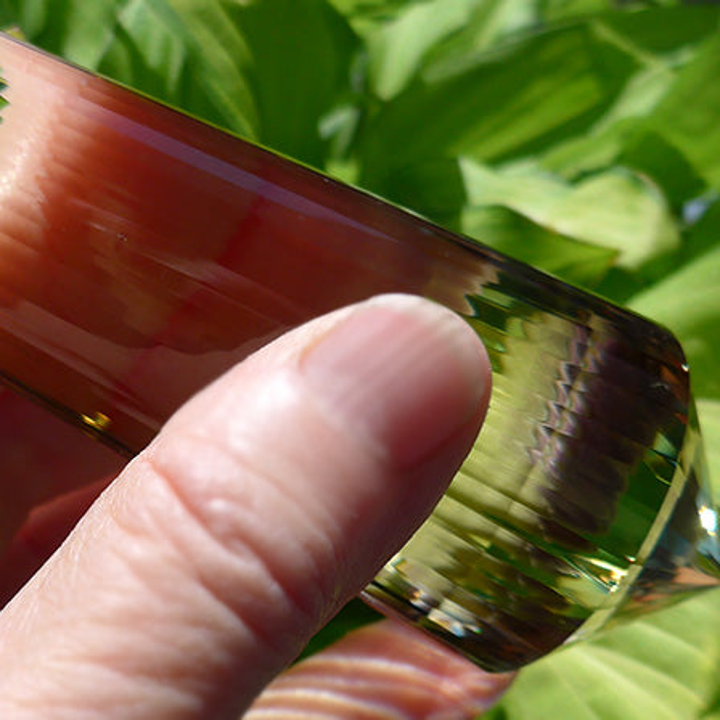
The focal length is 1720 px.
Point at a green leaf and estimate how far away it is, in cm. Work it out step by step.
Pixel: (494, 106)
Edge pixels: (362, 158), (629, 55)
Apparent size = sqrt((629 - 362)^2 + (158 - 55)^2) = 286 px
True size: about 4.6 cm
Distance = focal length * true size / apparent size = 1720 * 4.6 / 286 = 27.7 cm
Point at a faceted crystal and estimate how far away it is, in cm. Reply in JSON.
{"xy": [227, 270], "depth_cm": 18.8}
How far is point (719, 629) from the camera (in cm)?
22.9
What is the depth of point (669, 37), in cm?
29.0
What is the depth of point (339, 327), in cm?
17.6
